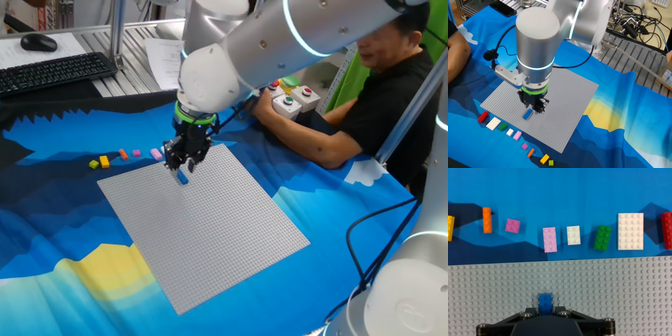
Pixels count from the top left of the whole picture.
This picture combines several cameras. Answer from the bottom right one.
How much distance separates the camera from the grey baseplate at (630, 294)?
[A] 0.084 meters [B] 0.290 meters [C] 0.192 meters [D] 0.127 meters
[B] 0.290 meters
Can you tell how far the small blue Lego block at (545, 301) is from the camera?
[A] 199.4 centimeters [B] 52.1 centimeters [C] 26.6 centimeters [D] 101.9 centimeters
[C] 26.6 centimeters
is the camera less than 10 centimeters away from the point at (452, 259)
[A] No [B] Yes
[A] No
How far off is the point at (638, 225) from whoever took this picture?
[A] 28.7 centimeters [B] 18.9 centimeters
[A] 28.7 centimeters
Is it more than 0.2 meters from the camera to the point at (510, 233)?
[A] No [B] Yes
[B] Yes
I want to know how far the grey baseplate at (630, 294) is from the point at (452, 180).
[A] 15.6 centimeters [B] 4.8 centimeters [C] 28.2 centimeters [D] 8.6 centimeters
[C] 28.2 centimeters
